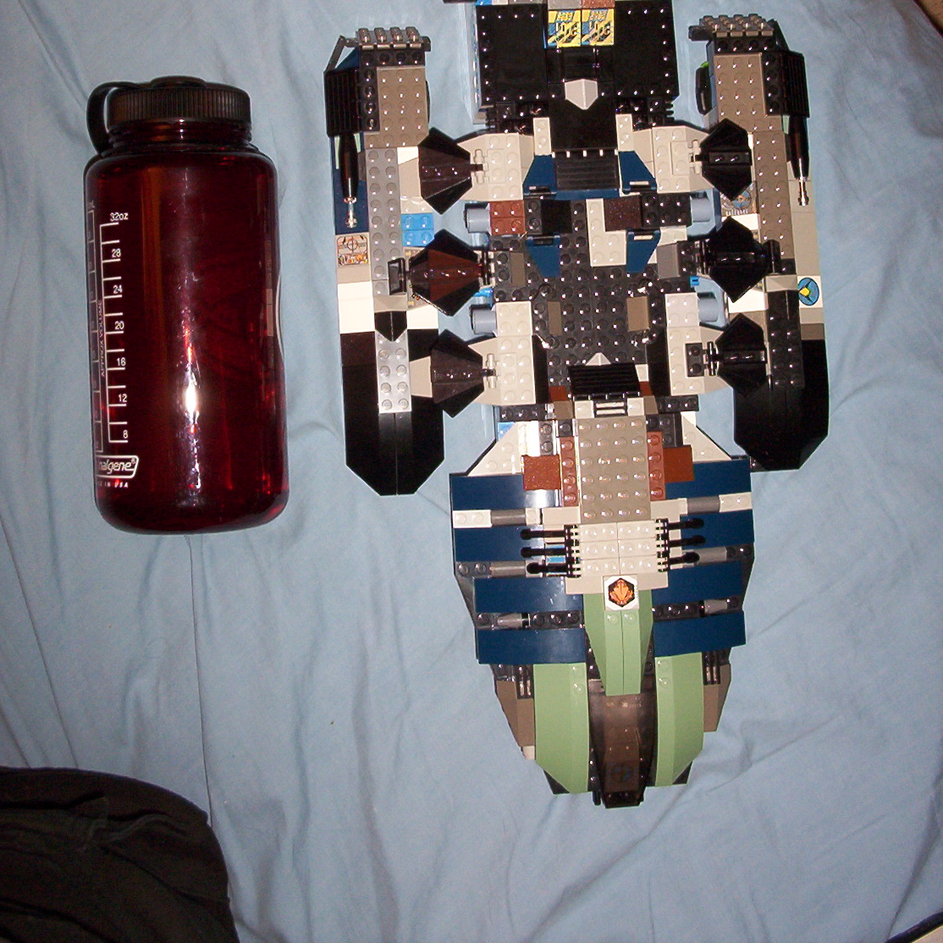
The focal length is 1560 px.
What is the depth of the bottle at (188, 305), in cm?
72.8
